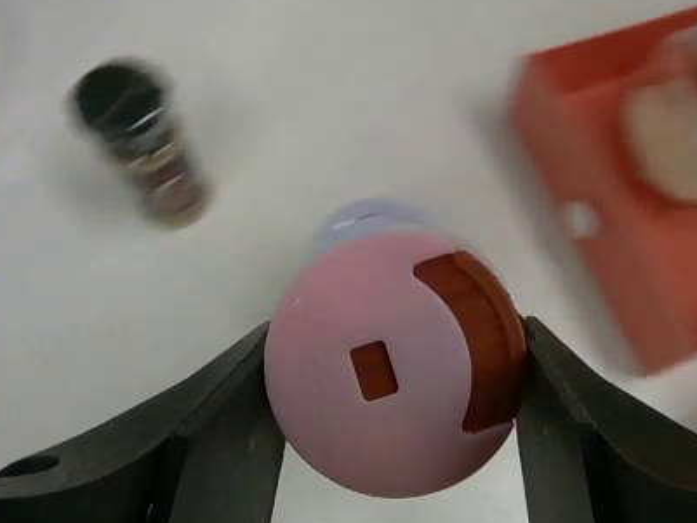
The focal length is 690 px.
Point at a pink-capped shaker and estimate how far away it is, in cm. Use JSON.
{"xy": [390, 381], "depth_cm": 11.8}
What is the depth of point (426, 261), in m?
0.12
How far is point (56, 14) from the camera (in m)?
0.43
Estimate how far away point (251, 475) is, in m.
0.10
